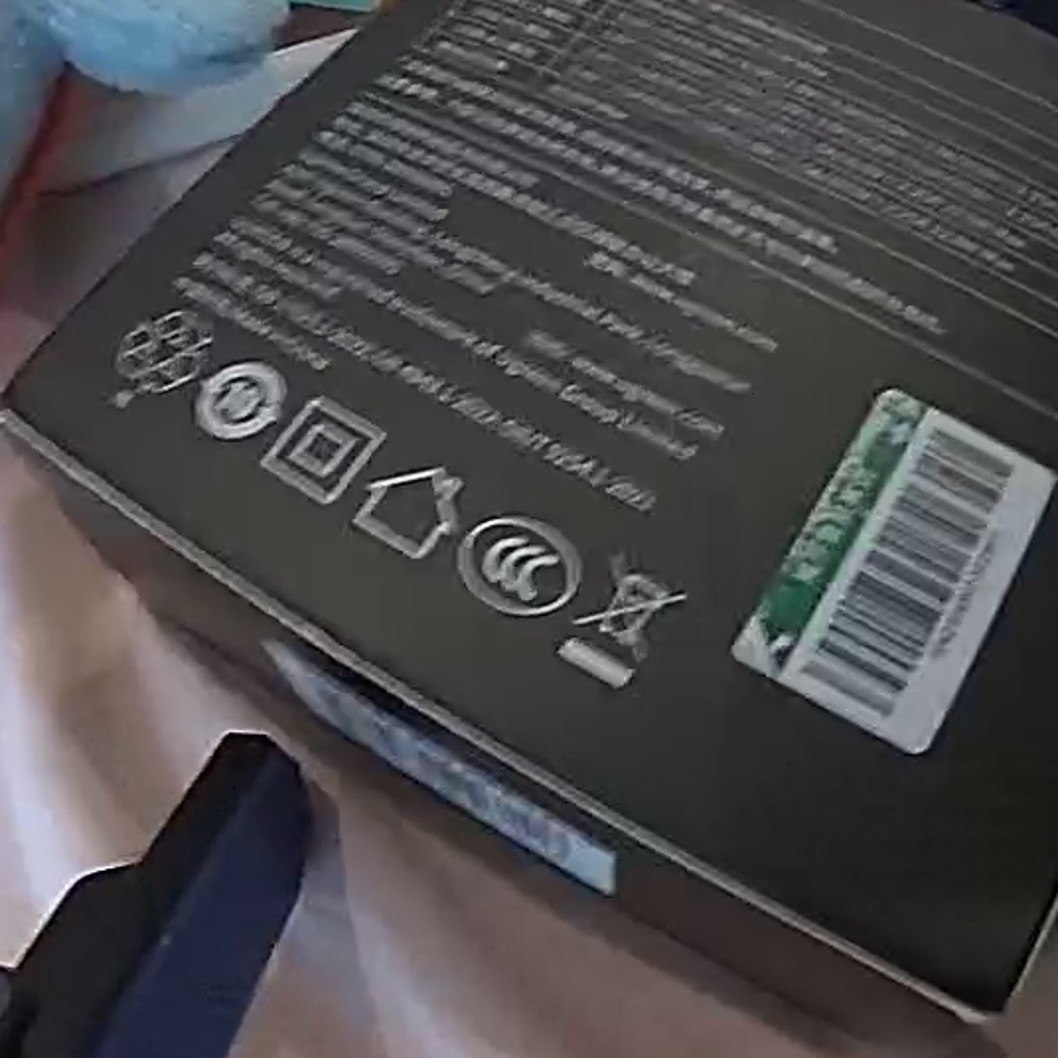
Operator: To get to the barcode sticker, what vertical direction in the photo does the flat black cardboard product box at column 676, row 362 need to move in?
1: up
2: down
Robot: 2
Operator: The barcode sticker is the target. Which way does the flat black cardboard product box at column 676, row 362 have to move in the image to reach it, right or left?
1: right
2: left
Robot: 1
